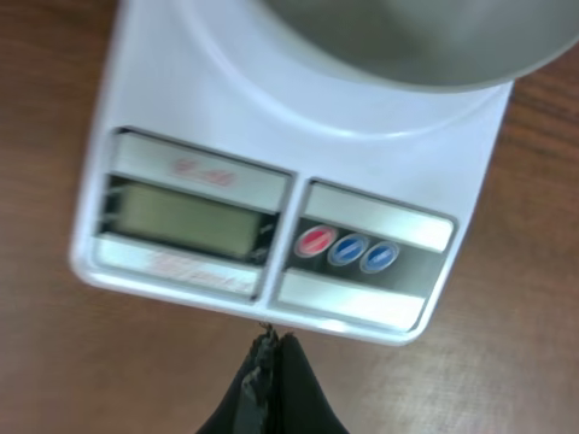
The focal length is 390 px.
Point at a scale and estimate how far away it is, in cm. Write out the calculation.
Position in the image: (281, 179)
Endpoints: (94, 125), (472, 210)
Apparent size = √((472 − 94)² + (210 − 125)²) = 387 px
Physical size ≈ 15.4 cm
Depth = focal length × physical size / apparent size = 390 × 15.4 / 387 = 15.5 cm
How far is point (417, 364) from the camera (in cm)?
19.7
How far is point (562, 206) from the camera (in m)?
0.200
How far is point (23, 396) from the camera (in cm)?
16.8
